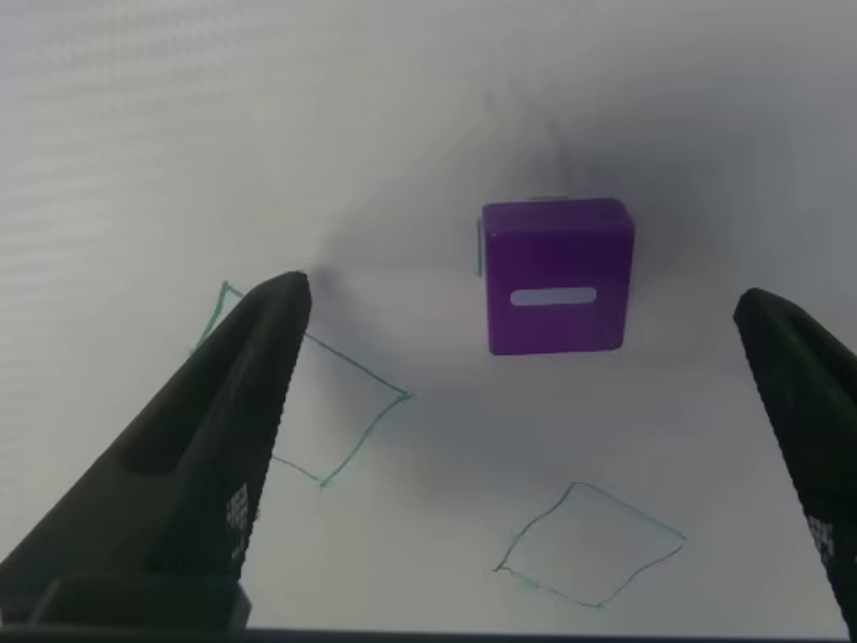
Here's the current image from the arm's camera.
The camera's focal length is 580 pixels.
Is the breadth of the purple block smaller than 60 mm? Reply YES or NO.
YES
